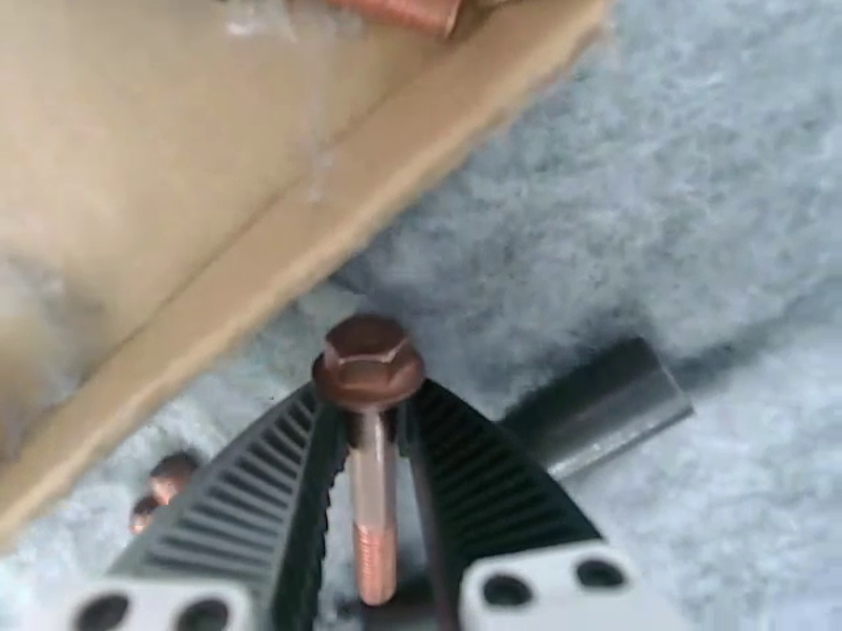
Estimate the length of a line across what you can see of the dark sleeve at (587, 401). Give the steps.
Physical size ≈ 1.8 cm
Endpoints: (569, 372), (618, 452)
Size in pixels = sqrt((618 - 569)^2 + (452 - 372)^2) = 94 px
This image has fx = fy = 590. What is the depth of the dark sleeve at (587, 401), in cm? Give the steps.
Depth = focal length * physical size / size in pixels = 590 * 1.8 / 94 = 11.3 cm
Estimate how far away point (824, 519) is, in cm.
13.5
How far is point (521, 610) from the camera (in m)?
0.07
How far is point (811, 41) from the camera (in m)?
0.09
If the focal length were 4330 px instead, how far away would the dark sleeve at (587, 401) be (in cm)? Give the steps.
Depth = focal length * physical size / size in pixels = 4330 * 1.8 / 94 = 82.9 cm
